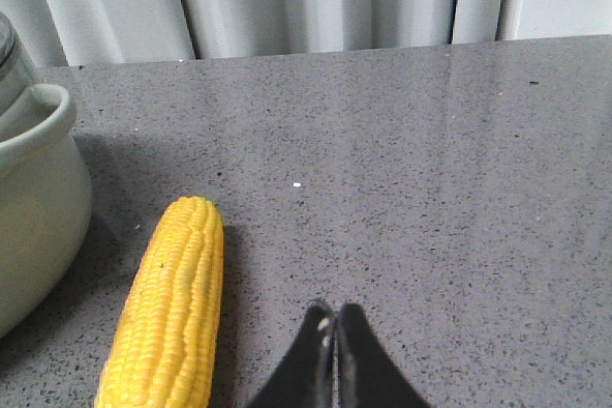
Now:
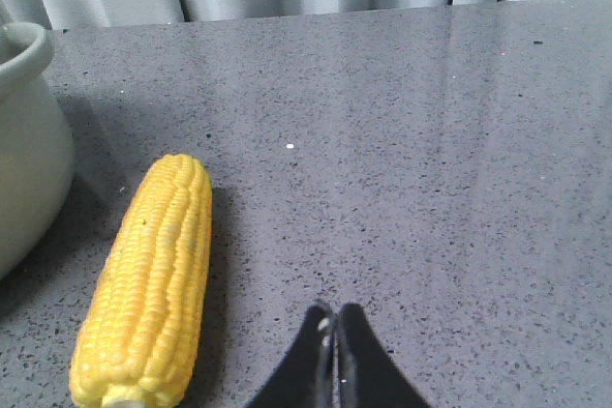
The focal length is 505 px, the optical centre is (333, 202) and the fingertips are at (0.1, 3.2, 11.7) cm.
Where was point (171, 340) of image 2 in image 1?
[187, 381]
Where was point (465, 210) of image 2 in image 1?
[464, 250]
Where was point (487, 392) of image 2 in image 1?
out of view
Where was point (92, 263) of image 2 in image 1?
[109, 300]
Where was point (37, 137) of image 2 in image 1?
[61, 183]
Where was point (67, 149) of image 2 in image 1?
[87, 191]
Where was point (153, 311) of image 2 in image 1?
[171, 353]
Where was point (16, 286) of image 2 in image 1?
[37, 323]
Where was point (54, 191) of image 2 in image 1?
[74, 233]
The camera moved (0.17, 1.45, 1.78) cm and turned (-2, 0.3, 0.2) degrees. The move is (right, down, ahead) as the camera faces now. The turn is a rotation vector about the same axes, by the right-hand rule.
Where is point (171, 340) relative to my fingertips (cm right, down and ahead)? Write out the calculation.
In image 1: (187, 381)
Lens distortion: small
With the camera's turn undone = (187, 381) rotated by (2, -0.3, -0.2) degrees = (186, 362)
Parallax in y = 362 - 340 = 22 px
Pixels from centre = 362 - 202 = 160 px
Depth = (focal length * move down - pixels from centre * move ahead) / parallax = (505 * 1.45 - 160 * 1.78) / 22 = (732.25 - 284.8) / 22 = 447.45 / 22 = 20.3 cm
Right of the camera = (x - centre x) * depth / focal length = (171 - 333) * 20.3 / 505 = -6.5 cm
Down from the camera = (y - centre y) * depth / focal length = (340 - 202) * 20.3 / 505 = 5.5 cm
Offset = (right, down, depth) - fingertips = (-6.5, 5.5, 20.3) - (0.1, 3.2, 11.7) = (-6.6, 2.3, 8.6) cm
Between the fingers? no
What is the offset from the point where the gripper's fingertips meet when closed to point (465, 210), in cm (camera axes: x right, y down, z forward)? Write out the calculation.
In image 1: (464, 250)
Lens distortion: small
With the camera's turn undone = (464, 250) rotated by (2, -0.3, -0.2) degrees = (461, 232)
Parallax in y = 232 - 210 = 22 px
Pixels from centre = 232 - 202 = 30 px
Depth = (focal length * move down - pixels from centre * move ahead) / parallax = (505 * 1.45 - 30 * 1.78) / 22 = (732.25 - 53.4) / 22 = 678.85 / 22 = 30.9 cm
Right of the camera = (x - centre x) * depth / focal length = (465 - 333) * 30.9 / 505 = 8.1 cm
Down from the camera = (y - centre y) * depth / focal length = (210 - 202) * 30.9 / 505 = 0.5 cm
Offset = (right, down, depth) - fingertips = (8.1, 0.5, 30.9) - (0.1, 3.2, 11.7) = (8.0, -2.7, 19.2) cm
Between the fingers? no
